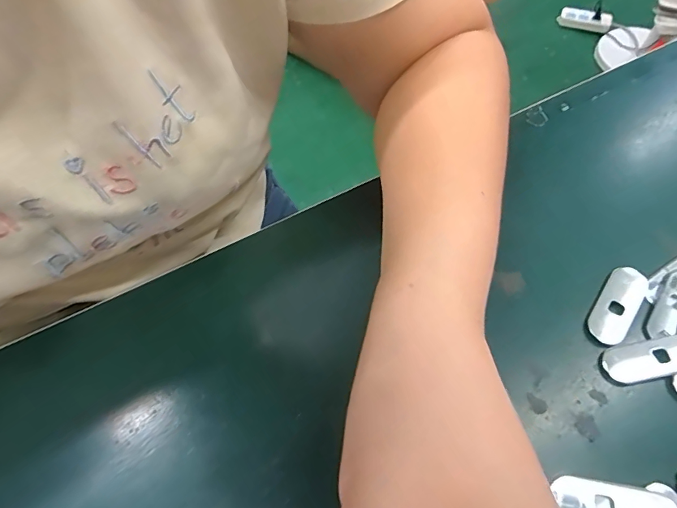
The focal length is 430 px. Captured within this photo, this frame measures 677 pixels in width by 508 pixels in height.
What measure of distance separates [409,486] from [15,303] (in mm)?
276

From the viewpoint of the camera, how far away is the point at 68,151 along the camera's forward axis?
19.8 cm

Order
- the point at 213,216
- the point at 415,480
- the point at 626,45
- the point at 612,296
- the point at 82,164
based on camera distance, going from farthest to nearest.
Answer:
1. the point at 626,45
2. the point at 213,216
3. the point at 612,296
4. the point at 82,164
5. the point at 415,480

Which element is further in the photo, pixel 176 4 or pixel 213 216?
pixel 213 216

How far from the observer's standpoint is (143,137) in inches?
7.83

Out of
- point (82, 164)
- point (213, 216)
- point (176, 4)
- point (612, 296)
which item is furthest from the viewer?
point (213, 216)

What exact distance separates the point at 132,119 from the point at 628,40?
1.610m

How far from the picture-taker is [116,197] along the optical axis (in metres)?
0.215

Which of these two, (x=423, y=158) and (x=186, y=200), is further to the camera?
(x=186, y=200)

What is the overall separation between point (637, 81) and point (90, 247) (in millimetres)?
401

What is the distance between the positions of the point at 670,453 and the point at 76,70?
1.007 ft

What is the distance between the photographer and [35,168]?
196mm

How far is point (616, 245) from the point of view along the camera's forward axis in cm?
36.1

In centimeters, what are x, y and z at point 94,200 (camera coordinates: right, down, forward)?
(-11.8, -2.6, 21.2)

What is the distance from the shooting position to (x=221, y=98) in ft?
0.740

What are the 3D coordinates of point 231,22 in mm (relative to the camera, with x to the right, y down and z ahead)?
(-51, -111, 206)

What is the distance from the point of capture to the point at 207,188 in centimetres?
24.7

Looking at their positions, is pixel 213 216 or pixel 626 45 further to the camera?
pixel 626 45

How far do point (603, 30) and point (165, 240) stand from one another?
161.2cm

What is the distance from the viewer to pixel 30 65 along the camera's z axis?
0.564ft

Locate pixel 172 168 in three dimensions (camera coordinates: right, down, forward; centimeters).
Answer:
(-8.4, -4.3, 22.0)

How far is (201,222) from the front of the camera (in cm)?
31.0

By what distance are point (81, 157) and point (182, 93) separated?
55mm
